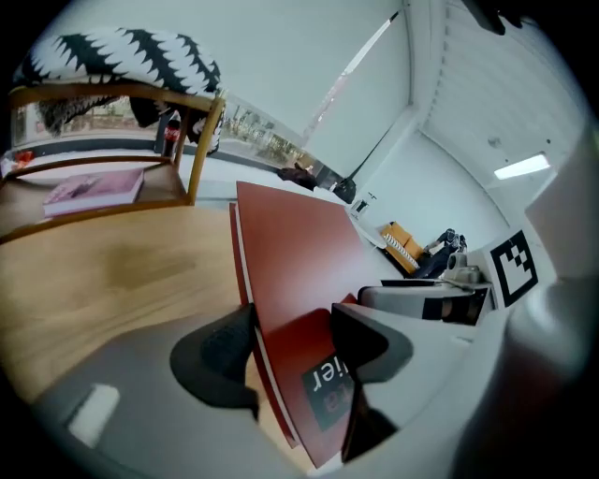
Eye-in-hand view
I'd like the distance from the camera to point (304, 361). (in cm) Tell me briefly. Approximately 7.4 cm.
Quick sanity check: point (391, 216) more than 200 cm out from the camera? yes
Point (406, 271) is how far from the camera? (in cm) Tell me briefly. It's about 245.2 cm away.
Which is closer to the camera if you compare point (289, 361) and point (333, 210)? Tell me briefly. Point (289, 361) is closest.
